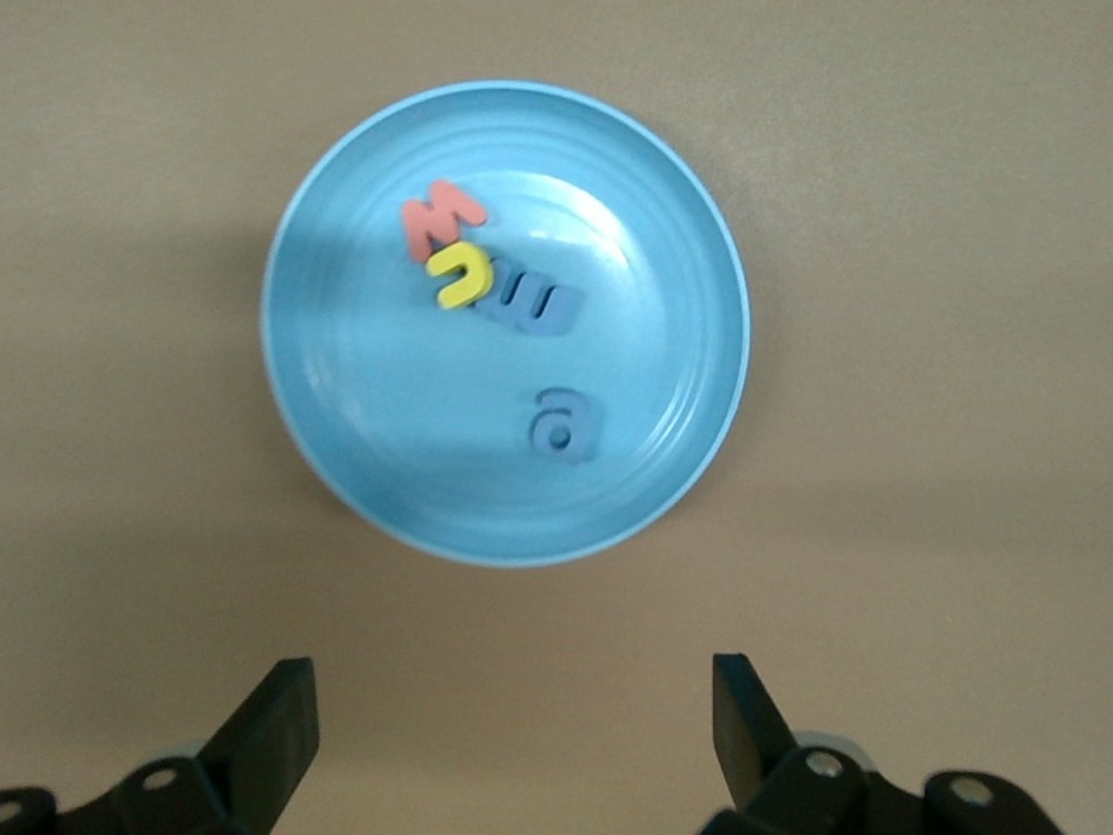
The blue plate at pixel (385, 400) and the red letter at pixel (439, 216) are 8.5 cm apart.
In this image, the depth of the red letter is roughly 27.8 cm.
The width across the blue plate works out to 19.9 cm.
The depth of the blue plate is 30.4 cm.
